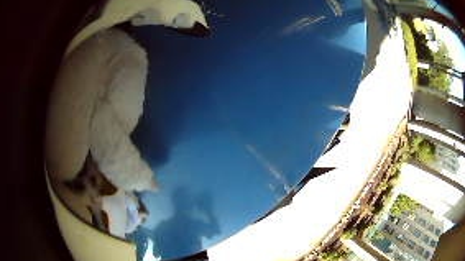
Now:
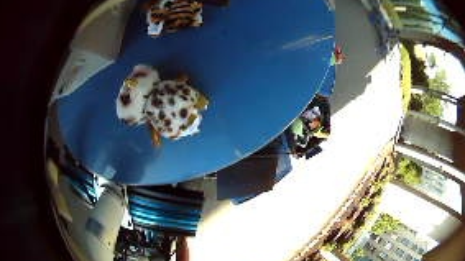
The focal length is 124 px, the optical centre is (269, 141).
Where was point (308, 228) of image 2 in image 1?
[328, 219]
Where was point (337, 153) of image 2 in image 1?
[355, 137]
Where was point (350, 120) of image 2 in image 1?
[364, 99]
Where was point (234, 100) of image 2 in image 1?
[194, 153]
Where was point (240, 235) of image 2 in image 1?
[261, 238]
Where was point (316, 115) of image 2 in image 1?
hidden
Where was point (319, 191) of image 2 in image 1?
[338, 181]
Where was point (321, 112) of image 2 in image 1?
hidden
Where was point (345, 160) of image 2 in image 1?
[362, 145]
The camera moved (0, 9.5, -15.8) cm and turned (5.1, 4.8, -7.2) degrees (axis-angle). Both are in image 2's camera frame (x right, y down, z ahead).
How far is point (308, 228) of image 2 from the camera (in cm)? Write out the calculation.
Same point in image 1: (328, 219)
Lens distortion: too large to triangulate
Depth by eye: about 246.0 cm
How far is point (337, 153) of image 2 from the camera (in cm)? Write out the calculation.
Same point in image 1: (355, 137)
Lens distortion: too large to triangulate
Depth by eye: about 209.5 cm
